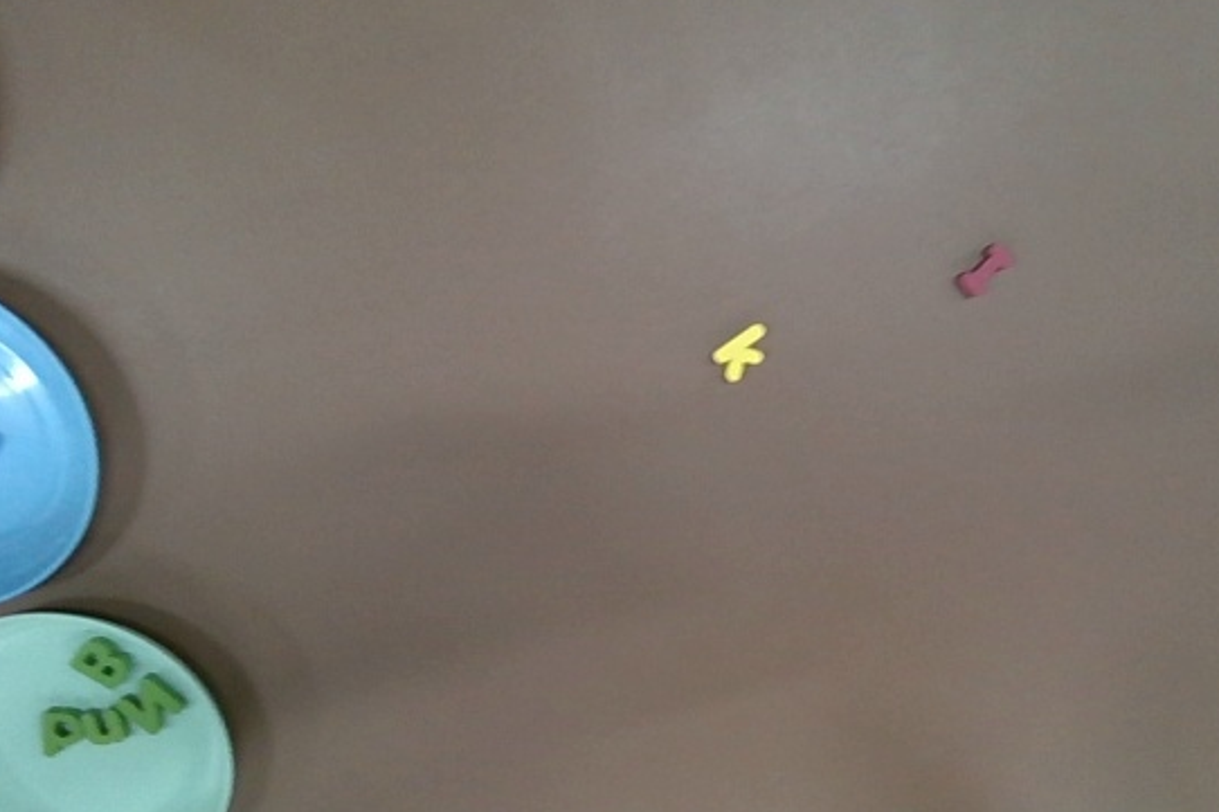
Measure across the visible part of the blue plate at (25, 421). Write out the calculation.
Actual span ≈ 15.1 cm
Edge pixels: (28, 327), (28, 588)
Span in pixels = 588 - 327 = 261 px
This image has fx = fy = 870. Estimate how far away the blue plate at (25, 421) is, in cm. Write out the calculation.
Depth = focal length · actual span / span in pixels = 870 · 15.1 / 261 = 50.3 cm
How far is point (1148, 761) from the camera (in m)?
0.638
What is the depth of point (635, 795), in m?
0.608
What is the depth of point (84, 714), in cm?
54.6
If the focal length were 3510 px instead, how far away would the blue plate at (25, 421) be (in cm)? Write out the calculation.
Depth = focal length · actual span / span in pixels = 3510 · 15.1 / 261 = 203.1 cm
